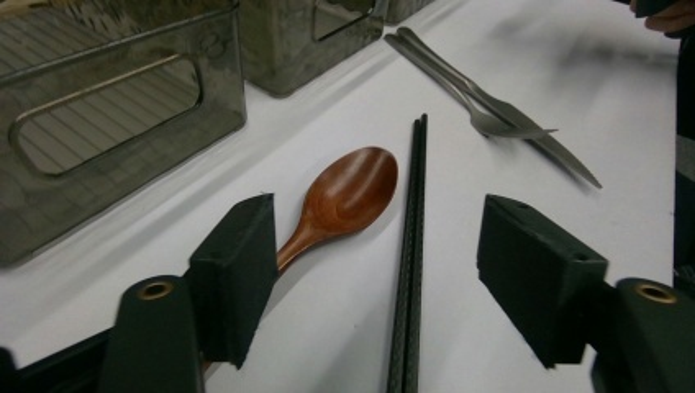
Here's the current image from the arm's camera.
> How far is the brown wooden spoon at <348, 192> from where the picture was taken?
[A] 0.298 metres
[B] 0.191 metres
B
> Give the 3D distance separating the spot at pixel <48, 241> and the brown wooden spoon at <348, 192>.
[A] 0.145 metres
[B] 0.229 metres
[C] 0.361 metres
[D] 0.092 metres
A
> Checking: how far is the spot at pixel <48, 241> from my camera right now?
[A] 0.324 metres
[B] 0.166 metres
B
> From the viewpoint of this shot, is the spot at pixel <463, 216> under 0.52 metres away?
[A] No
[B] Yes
B
